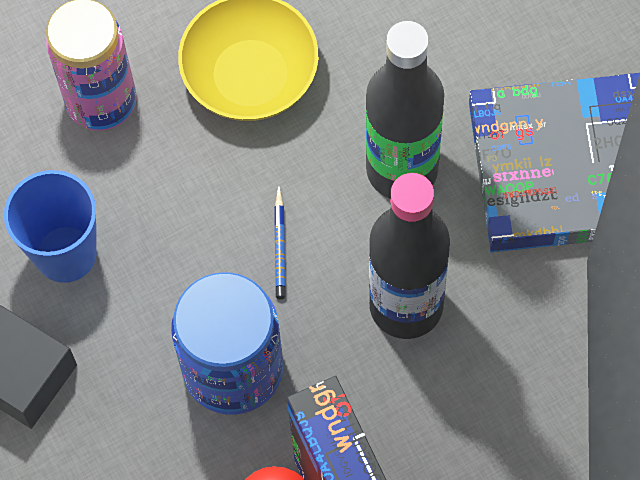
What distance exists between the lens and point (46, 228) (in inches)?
65.19

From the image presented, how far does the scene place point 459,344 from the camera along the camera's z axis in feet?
5.330

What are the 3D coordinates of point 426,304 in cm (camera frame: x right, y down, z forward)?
(8.2, 5.0, 156.0)

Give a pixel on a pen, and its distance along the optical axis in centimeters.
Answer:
[279, 248], 164.9 centimeters

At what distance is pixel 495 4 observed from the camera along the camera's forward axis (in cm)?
173.6

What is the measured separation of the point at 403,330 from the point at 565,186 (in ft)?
0.587

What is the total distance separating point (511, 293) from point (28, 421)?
399 millimetres

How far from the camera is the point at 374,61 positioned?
5.639ft

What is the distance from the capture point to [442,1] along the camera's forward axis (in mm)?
1738

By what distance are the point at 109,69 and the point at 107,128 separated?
0.098 metres

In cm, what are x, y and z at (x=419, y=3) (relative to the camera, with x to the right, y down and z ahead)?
(8.5, -20.3, 173.8)

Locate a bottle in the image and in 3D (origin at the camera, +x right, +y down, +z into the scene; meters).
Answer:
(408, 261), at (0.065, 0.016, 1.484)

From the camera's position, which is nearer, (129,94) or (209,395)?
(209,395)

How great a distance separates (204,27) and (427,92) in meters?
0.266

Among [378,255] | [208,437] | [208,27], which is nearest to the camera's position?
[378,255]

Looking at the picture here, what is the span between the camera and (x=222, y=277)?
152.2 cm

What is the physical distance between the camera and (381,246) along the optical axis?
1.490 m

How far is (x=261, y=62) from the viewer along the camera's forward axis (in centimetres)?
171.6

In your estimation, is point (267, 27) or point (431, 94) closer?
point (431, 94)
